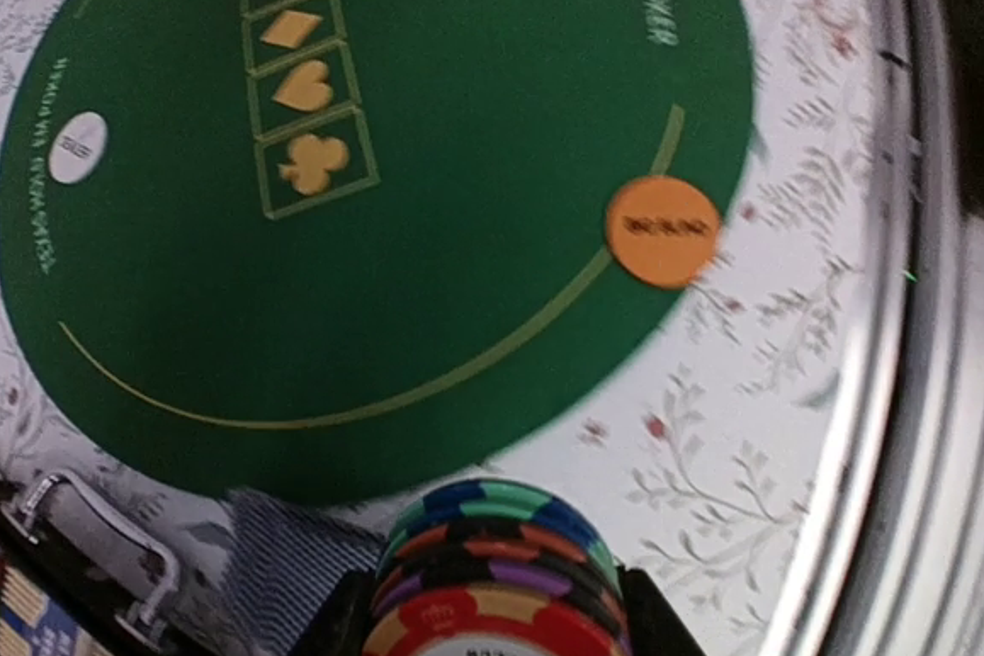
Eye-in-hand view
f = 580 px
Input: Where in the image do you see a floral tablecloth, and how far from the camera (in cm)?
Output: 753,413, 22.0 cm
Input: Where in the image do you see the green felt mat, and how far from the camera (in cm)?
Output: 466,123, 25.8 cm
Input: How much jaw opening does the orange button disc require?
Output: 4.8 cm.
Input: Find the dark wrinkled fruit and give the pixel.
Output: Can't see any dark wrinkled fruit.
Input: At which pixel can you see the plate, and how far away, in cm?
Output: Not in frame.
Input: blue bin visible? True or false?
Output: False.
